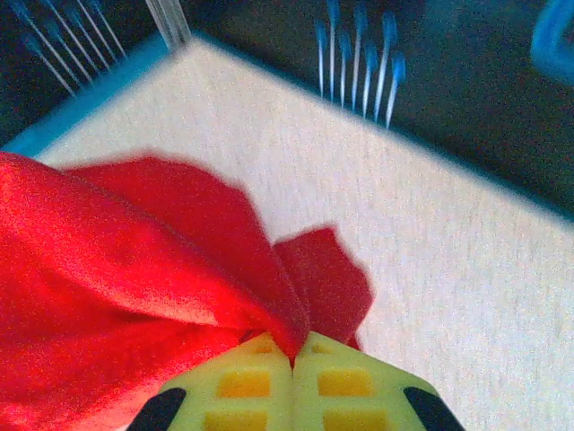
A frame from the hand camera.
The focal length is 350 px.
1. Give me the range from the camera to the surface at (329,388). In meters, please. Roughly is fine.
0.07 m.
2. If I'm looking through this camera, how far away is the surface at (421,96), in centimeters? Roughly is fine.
40 cm.
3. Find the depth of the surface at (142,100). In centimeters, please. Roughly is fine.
54 cm.
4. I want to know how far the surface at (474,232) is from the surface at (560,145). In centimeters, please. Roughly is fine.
11 cm.
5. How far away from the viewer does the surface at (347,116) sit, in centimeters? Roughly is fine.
47 cm.
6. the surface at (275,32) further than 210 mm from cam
Yes.
